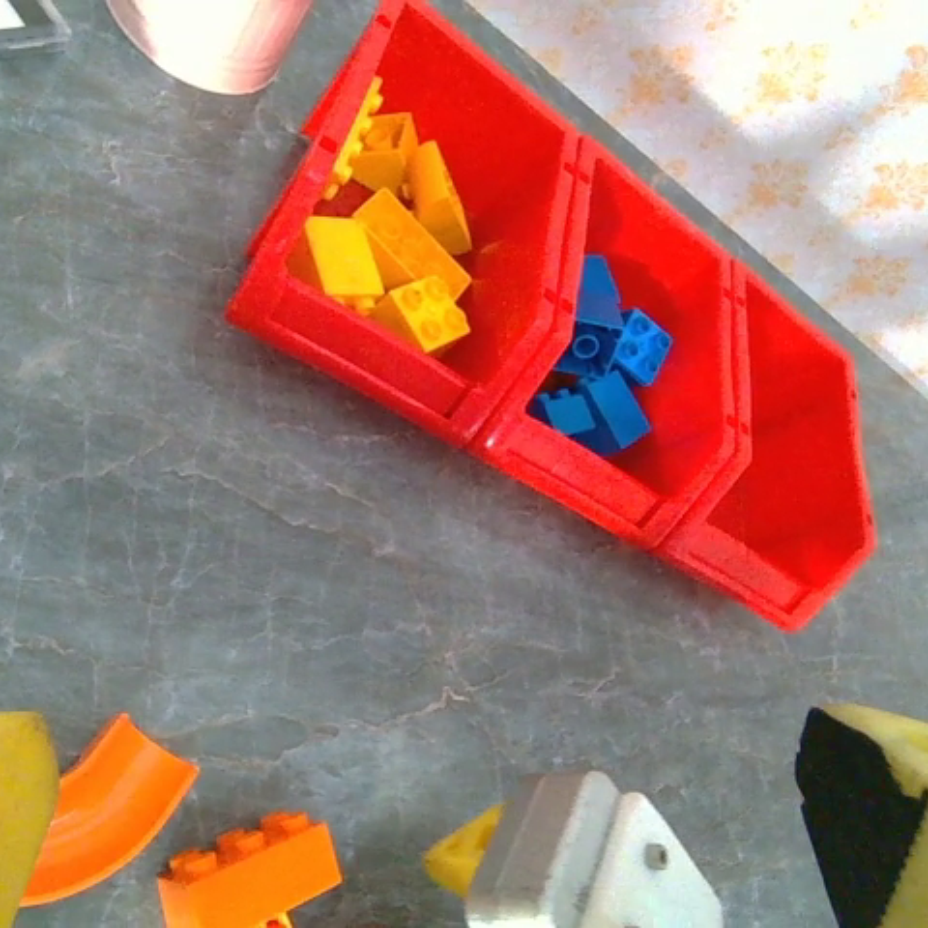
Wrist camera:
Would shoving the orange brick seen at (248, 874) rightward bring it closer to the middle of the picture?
Yes
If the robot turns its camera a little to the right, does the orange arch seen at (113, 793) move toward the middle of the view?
No
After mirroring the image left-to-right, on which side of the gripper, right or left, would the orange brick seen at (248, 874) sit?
Right
